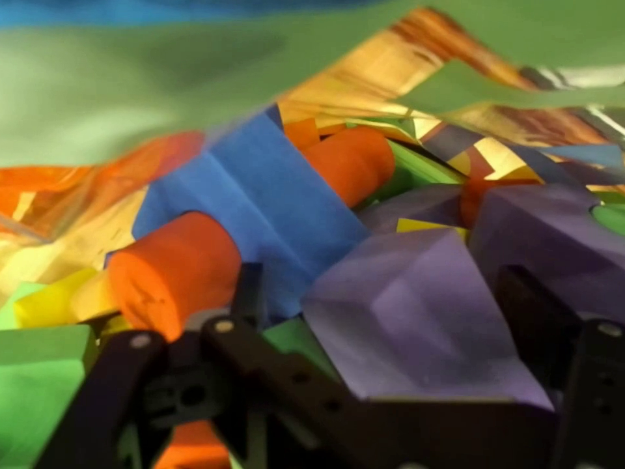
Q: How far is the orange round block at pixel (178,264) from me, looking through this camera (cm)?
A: 15.9
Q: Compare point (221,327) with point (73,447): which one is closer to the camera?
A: point (73,447)
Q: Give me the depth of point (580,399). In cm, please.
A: 8.9
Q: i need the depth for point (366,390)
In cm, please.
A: 13.7
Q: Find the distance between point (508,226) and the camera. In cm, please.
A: 17.1
